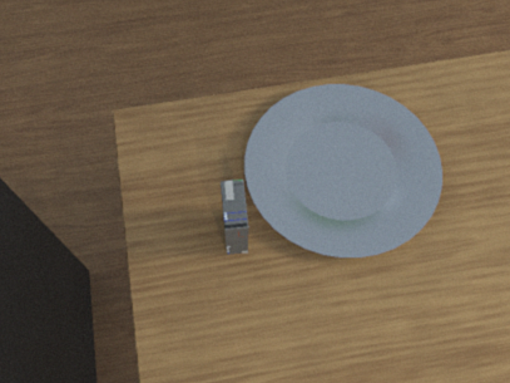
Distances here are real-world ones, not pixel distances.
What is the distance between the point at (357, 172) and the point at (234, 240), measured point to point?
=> Approximately 19.9 centimetres.
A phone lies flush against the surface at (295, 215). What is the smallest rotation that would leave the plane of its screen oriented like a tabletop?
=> Approximately 13 deg.
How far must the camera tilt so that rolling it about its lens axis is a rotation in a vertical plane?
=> Approximately 63 deg.
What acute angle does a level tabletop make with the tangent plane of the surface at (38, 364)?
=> Approximately 90 deg.
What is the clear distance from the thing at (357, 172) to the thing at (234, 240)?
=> Approximately 1.3 centimetres.
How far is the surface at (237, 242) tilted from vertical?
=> Approximately 0 deg.
